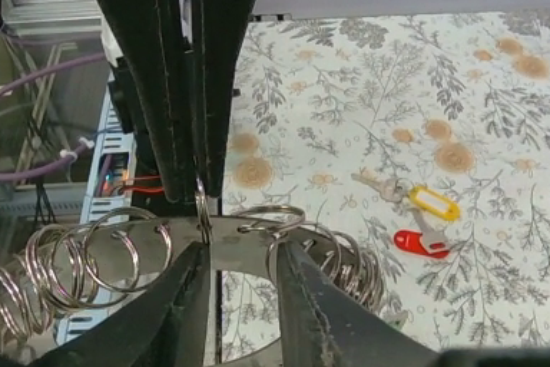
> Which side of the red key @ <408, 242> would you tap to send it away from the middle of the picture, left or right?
left
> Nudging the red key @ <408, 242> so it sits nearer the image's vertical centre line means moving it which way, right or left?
left
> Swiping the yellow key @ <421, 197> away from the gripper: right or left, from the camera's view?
right
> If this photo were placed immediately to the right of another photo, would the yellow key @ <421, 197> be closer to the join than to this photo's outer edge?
no
